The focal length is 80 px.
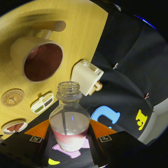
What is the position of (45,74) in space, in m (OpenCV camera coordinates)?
(-0.064, -0.020, 0.118)

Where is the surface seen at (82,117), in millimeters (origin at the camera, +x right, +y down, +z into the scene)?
(-1, 52, 95)

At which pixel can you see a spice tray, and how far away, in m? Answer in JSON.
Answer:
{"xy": [42, 103], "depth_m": 0.323}

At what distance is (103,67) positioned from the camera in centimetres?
100.3

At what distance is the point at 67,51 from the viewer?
11.09 inches

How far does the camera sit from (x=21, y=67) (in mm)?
57

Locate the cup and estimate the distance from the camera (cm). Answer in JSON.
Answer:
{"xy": [36, 60], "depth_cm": 13.1}

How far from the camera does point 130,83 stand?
980mm

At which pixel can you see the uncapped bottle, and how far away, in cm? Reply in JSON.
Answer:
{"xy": [69, 116], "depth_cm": 8.9}

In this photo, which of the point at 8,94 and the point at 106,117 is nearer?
the point at 8,94

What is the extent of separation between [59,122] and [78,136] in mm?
38

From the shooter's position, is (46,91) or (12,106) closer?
(12,106)

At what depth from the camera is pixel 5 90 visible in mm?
128

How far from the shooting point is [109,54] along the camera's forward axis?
95.8cm

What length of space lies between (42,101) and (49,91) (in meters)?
0.075

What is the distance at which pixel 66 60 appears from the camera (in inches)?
12.94

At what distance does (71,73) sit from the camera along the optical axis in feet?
1.500

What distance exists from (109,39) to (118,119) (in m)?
1.092

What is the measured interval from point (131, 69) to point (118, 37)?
502mm

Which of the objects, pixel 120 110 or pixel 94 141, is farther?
pixel 120 110

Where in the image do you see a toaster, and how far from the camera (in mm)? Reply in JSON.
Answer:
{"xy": [87, 77], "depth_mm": 401}
